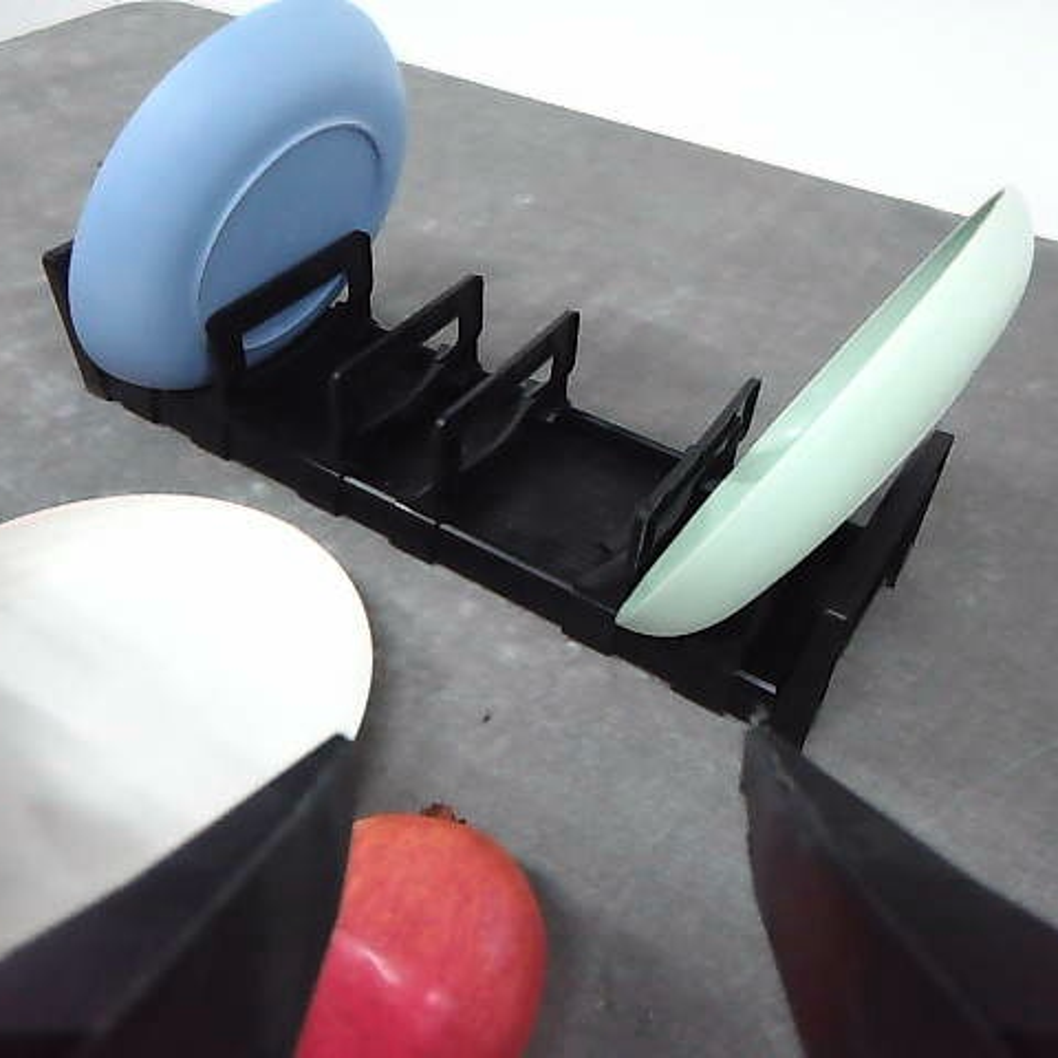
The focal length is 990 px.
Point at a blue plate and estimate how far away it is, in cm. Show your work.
Pixel: (261, 153)
Edges: (76, 326), (386, 48)
Size in the image = √((386 - 76)² + (326 - 48)²) = 416 px
Real size ≈ 17.7 cm
Depth = focal length · real size / size in the image = 990 · 17.7 / 416 = 42.1 cm
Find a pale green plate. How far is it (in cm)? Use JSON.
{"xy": [873, 402], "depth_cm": 26.5}
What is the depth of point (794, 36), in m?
0.68
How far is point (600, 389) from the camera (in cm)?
53.7
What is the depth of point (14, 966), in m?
0.07
